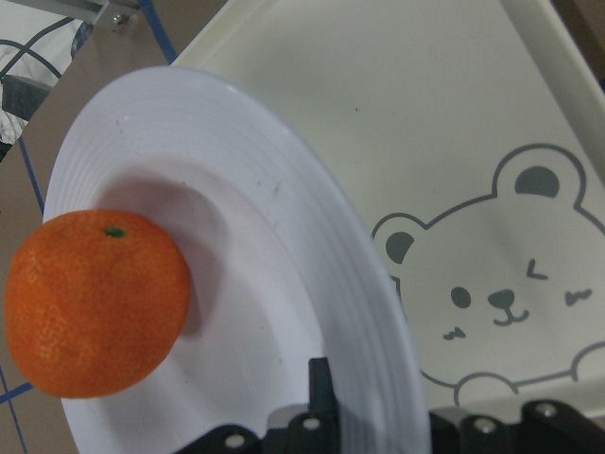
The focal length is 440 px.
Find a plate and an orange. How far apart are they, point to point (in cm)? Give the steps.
Plate: at (171, 146), depth ≈ 16.1 cm
Orange: at (97, 288), depth ≈ 16.6 cm
Gap across the image ≈ 6.1 cm
Depth gap = 16.6 - 16.1 = 0.5 cm
Total distance = √(gap across the image² + depth gap²) = √(6.1² + 0.5²) = 6.1 cm
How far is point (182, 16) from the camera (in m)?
0.295
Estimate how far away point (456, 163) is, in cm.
20.5
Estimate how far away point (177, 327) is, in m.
0.192
